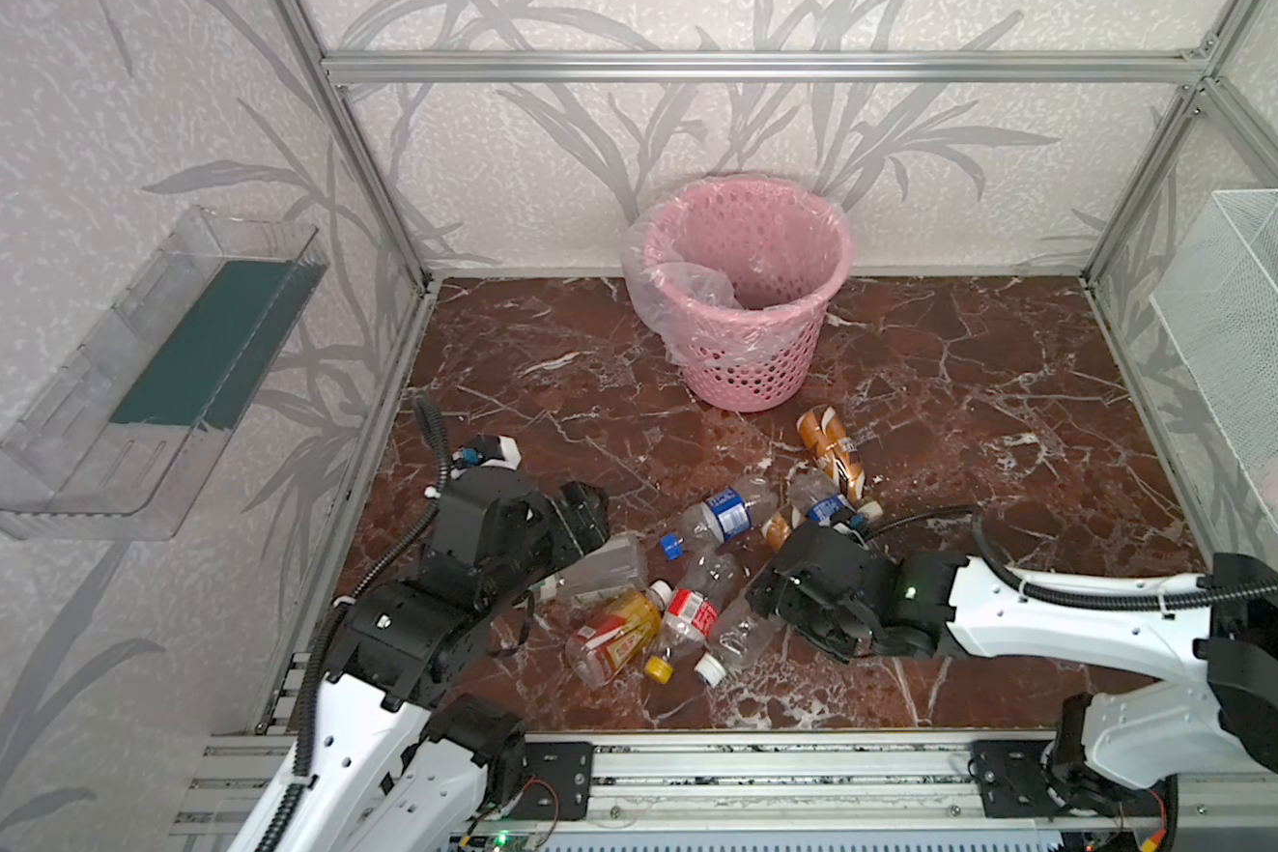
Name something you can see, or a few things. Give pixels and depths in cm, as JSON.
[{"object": "pink perforated plastic bin", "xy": [741, 272], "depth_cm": 111.0}, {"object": "clear bottle blue cap", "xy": [730, 513], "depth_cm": 89.4}, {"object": "clear plastic bin liner", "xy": [716, 265], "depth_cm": 108.7}]
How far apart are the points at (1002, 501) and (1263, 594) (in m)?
0.536
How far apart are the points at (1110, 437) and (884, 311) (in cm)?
38.3
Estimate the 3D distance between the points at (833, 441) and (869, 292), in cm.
35.6
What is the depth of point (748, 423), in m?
1.046
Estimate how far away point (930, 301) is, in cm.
121.1
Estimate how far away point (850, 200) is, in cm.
118.0
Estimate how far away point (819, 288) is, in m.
0.878
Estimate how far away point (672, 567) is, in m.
0.902
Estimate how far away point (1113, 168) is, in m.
1.134
